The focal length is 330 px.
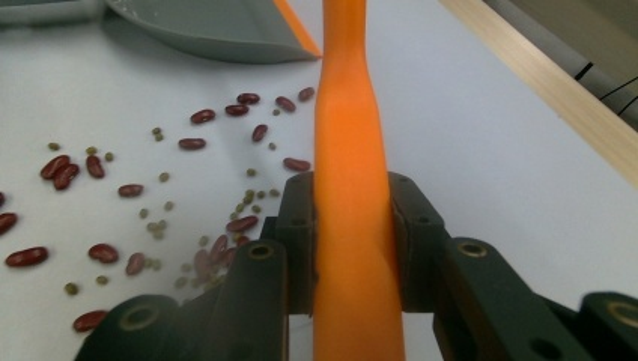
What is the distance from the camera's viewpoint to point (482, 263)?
0.065 m

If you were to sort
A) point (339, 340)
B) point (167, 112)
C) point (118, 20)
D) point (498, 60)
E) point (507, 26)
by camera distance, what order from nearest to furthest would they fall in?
point (339, 340) < point (167, 112) < point (118, 20) < point (498, 60) < point (507, 26)

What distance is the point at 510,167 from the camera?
0.235 m

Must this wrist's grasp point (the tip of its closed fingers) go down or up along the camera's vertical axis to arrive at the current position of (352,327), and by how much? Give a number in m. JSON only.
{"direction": "down", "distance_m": 0.025}

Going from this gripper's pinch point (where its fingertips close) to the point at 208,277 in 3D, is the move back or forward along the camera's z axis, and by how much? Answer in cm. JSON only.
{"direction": "forward", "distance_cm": 5.2}

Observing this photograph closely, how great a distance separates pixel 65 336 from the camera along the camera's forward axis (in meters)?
0.143

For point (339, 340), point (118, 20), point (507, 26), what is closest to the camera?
point (339, 340)

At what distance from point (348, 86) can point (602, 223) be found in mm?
234

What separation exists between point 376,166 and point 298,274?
34 mm

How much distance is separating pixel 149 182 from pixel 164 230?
1.30 inches

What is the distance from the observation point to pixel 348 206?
0.275ft

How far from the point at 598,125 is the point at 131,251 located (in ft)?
1.300

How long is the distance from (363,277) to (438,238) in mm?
20

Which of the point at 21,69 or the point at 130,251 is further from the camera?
the point at 21,69

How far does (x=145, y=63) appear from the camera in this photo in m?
0.238

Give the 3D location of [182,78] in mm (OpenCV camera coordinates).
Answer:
(-98, -74, 236)

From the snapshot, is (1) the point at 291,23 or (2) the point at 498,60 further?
(2) the point at 498,60

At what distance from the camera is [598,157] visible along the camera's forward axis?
253 millimetres

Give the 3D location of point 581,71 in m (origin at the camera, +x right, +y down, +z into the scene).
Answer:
(1.197, -0.497, 1.469)

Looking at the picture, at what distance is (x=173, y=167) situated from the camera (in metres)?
0.196

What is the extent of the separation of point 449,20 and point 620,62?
1091 mm

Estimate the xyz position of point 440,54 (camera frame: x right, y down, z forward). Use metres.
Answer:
(0.112, -0.115, 0.297)

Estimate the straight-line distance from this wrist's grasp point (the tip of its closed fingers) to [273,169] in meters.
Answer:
0.102

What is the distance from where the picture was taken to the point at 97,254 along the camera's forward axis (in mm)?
160

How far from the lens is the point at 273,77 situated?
251 millimetres

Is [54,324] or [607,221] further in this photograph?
[607,221]

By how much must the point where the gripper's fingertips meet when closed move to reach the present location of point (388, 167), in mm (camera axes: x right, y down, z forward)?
(39, -17, 107)
